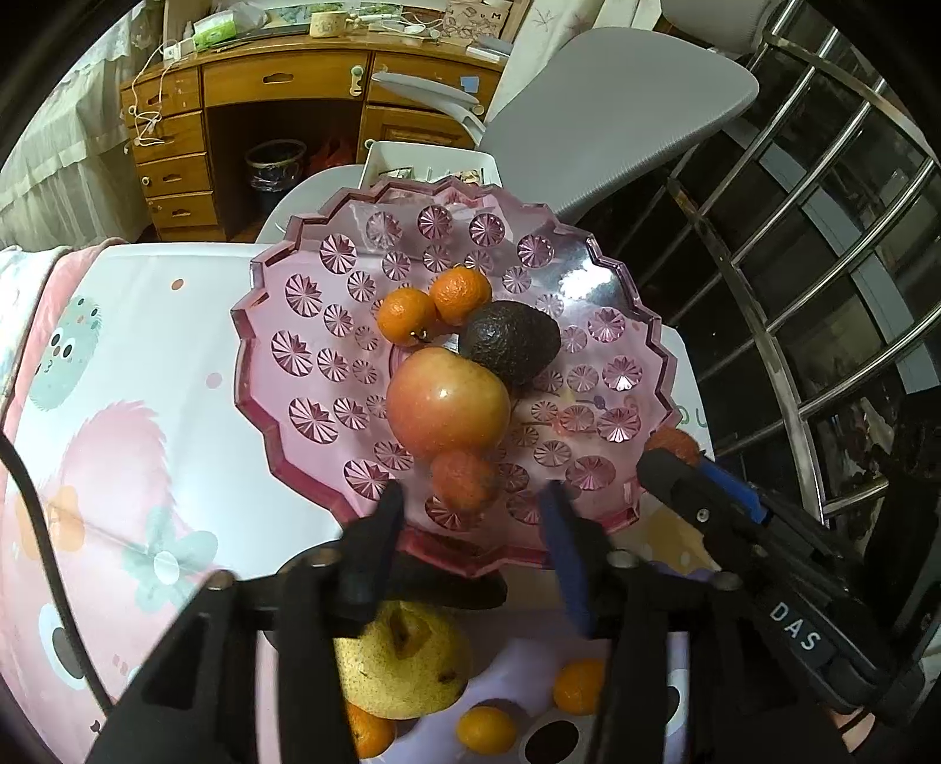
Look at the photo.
If the dark avocado tows the wrinkled dark orange at pixel (677, 444) behind it, which way is the pair heading in the image, left or right?
(A) left (B) right
Answer: A
Filling the blank in 'the apple is to the ___ of the wrinkled dark orange at pixel (677, 444)', which word makes it false, right or left?
(A) right (B) left
Answer: A
Would it be a mistake to say the small orange at pixel (465, 479) is smaller than the apple?
(A) yes (B) no
Answer: B
Which should you avoid if you want the larger object, the apple or the small orange at pixel (465, 479)?
(A) the apple (B) the small orange
Answer: B
